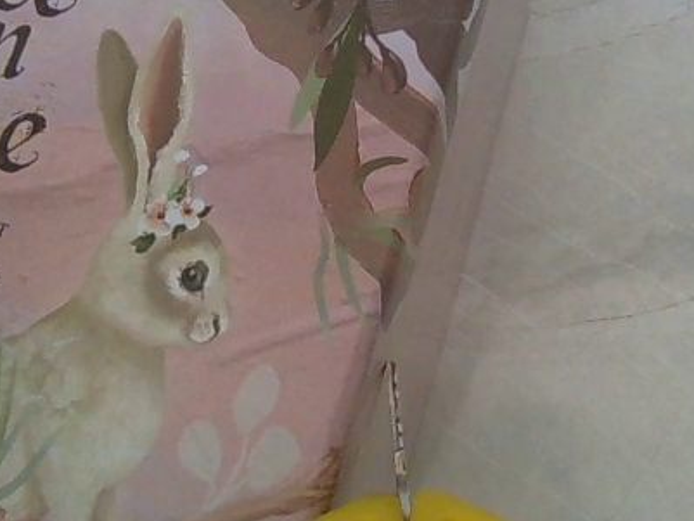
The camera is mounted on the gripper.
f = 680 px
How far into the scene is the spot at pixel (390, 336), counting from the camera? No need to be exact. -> roughly 10 centimeters
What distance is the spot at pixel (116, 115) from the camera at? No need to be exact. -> roughly 11 centimeters
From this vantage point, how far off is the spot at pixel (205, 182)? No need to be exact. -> roughly 10 centimeters
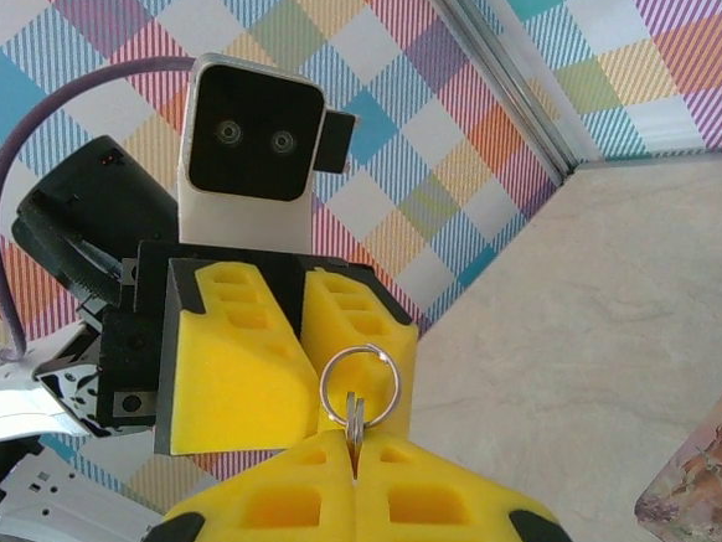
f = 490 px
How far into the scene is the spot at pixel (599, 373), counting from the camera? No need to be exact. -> roughly 51 centimeters
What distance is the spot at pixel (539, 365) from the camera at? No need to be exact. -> roughly 57 centimeters
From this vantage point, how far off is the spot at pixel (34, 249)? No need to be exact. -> roughly 23 centimeters
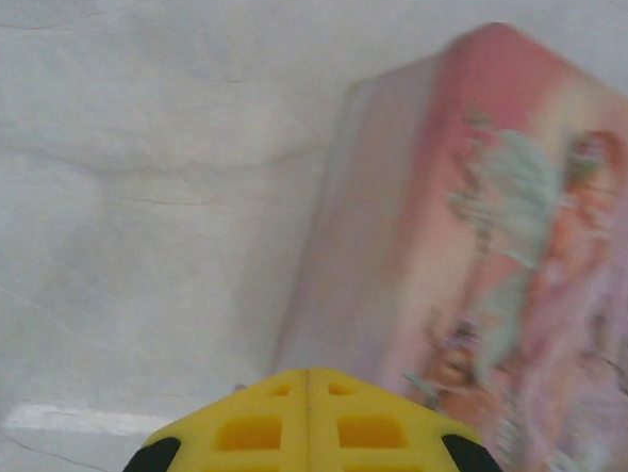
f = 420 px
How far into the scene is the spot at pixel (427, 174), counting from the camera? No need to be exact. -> roughly 13 centimeters
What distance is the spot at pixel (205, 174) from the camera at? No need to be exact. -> roughly 19 centimeters
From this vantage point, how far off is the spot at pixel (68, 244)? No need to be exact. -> roughly 17 centimeters
